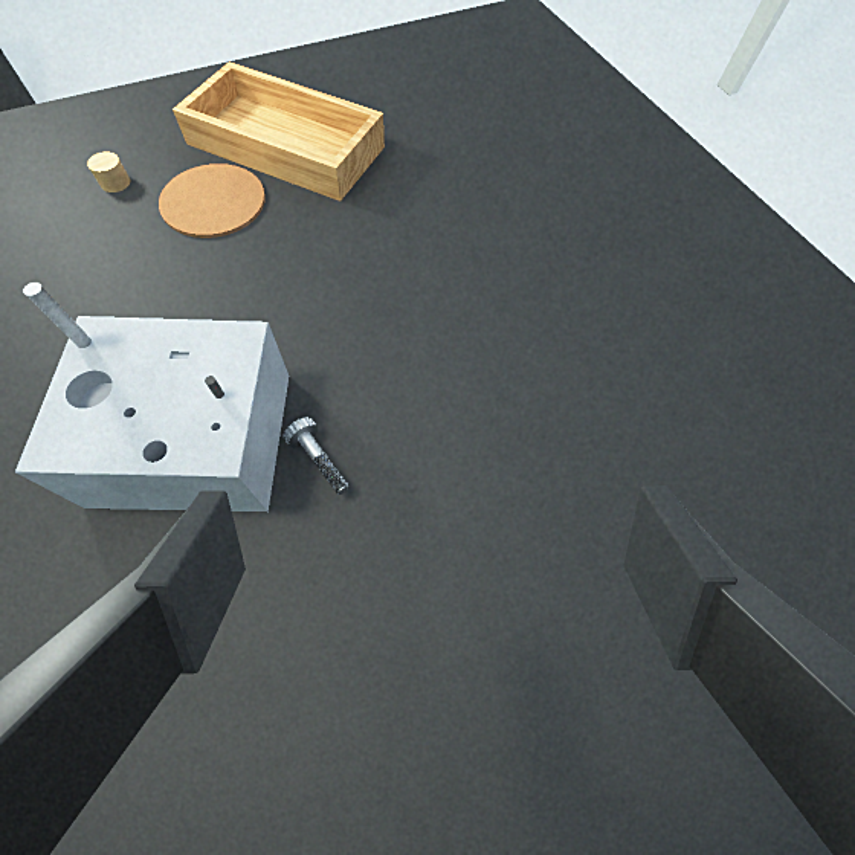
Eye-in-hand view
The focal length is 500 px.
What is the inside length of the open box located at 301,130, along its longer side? 16.1 centimeters
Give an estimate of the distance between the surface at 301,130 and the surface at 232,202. 11.6 centimeters
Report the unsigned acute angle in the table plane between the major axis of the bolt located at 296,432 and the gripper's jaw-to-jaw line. 52 deg
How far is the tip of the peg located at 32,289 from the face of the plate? 4.9 centimeters
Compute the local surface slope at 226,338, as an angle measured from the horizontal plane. 0 deg
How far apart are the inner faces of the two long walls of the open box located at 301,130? 7.5 centimeters
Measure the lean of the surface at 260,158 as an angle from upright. 0 deg
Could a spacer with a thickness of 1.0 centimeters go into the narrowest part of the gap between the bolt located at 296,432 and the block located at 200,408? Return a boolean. false
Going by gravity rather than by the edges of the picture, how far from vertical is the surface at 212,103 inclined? 0 deg
